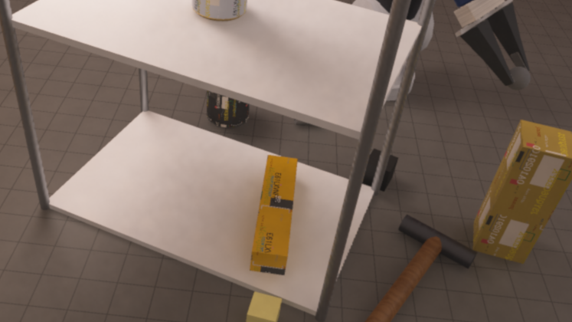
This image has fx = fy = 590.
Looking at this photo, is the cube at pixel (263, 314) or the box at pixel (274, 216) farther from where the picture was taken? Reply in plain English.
That would be the box.
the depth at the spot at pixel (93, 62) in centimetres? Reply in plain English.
113.2 cm or so.
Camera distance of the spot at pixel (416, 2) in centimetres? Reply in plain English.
104.5 cm or so.
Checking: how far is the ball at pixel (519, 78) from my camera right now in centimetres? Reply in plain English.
The depth is 82.8 cm.
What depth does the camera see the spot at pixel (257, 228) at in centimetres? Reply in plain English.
Close to 78.3 cm.
